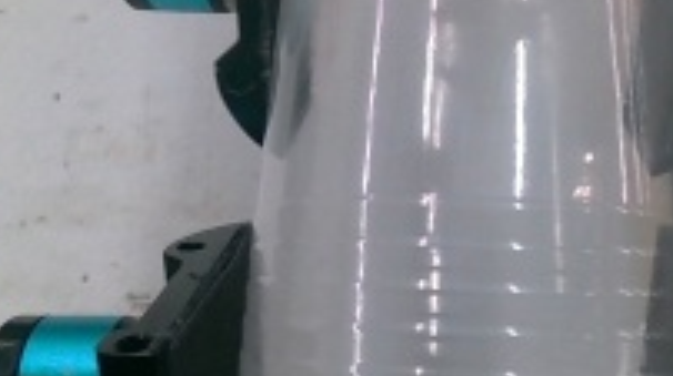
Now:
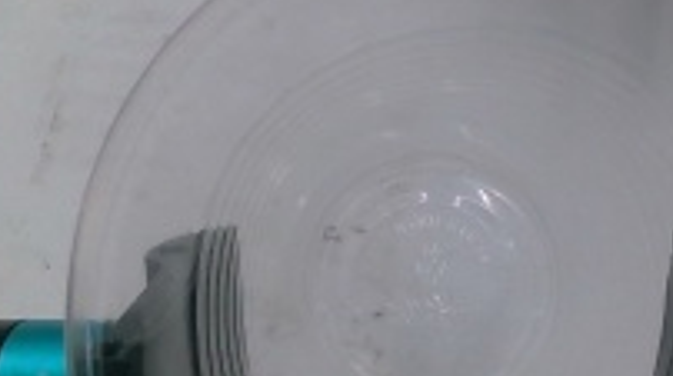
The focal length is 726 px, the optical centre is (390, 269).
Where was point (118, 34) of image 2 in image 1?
out of view
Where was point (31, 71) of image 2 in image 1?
out of view
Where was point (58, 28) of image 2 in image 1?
out of view
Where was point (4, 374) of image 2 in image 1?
on the gripper
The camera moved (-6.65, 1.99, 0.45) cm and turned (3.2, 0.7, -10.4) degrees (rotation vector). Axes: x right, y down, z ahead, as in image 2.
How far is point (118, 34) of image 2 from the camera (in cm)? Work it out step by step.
In image 1: out of view, so can't triangulate
Estimated depth ≈ 25.1 cm
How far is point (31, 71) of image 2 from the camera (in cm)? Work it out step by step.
In image 1: out of view, so can't triangulate
Estimated depth ≈ 24.6 cm
